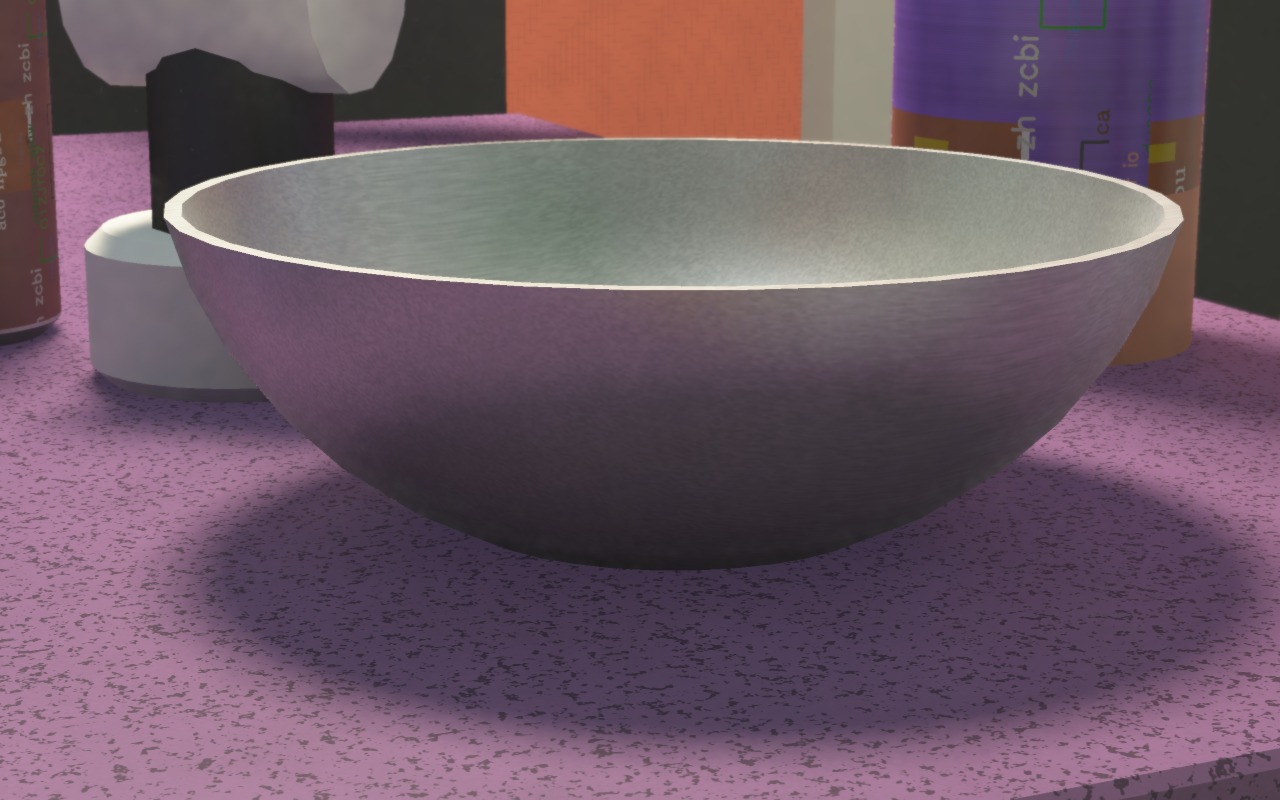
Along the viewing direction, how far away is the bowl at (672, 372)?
35.8 centimeters
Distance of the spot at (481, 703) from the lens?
35.0 centimeters
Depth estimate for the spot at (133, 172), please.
89.8 centimeters
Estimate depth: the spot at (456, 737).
33.7 centimeters
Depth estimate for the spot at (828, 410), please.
36.7 centimeters
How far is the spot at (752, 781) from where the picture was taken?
32.1 centimeters
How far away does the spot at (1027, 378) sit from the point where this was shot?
38.4 centimeters
